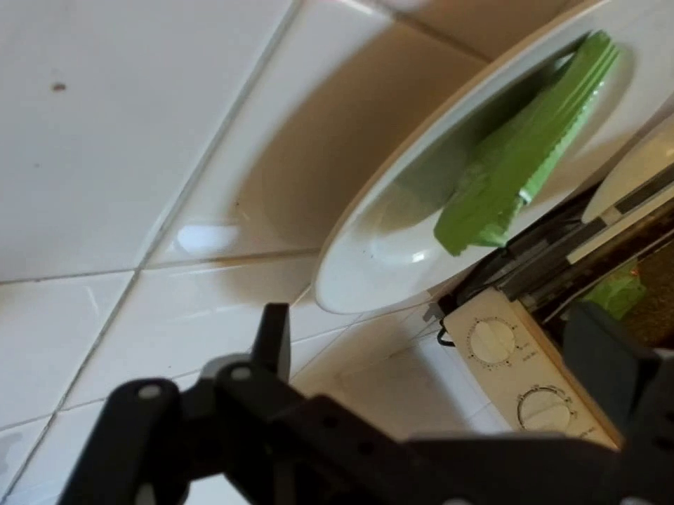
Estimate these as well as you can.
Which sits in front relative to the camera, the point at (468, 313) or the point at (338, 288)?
The point at (338, 288) sits closer.
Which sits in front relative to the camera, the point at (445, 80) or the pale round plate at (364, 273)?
The point at (445, 80) sits closer.
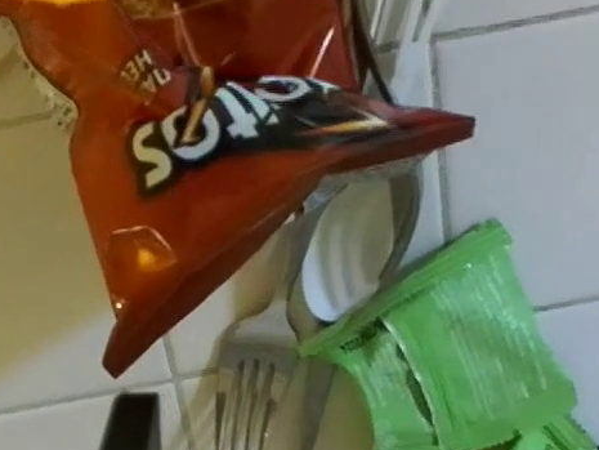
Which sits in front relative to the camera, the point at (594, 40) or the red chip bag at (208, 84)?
The red chip bag at (208, 84) sits closer.
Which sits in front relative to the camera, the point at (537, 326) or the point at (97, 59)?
The point at (97, 59) sits closer.
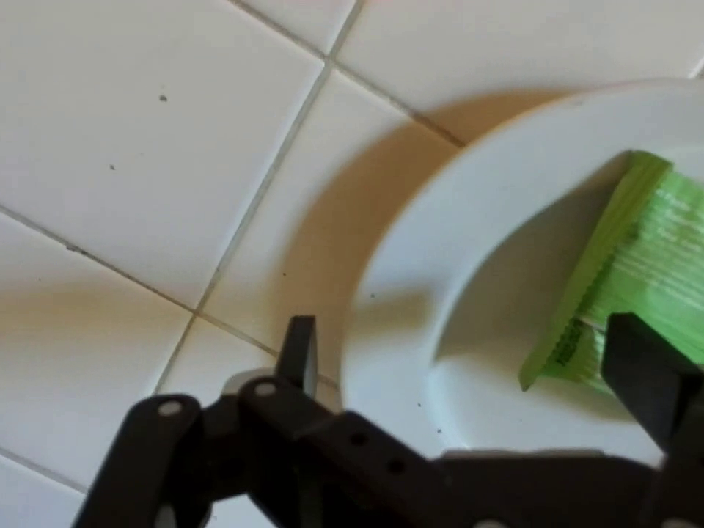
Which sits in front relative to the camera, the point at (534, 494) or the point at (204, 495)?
The point at (534, 494) sits closer.
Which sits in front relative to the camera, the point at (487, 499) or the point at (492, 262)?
The point at (487, 499) sits closer.
